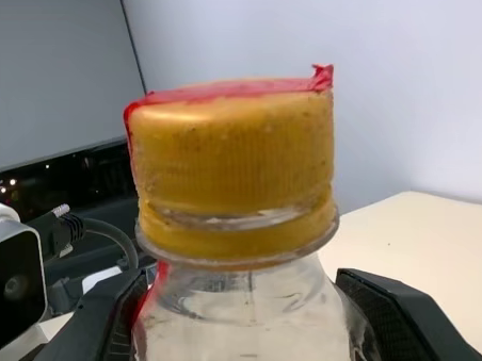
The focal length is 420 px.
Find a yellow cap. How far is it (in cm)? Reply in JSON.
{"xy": [233, 169], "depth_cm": 5.9}
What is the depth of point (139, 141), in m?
0.064
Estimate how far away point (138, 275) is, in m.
0.089
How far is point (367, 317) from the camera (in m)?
0.082
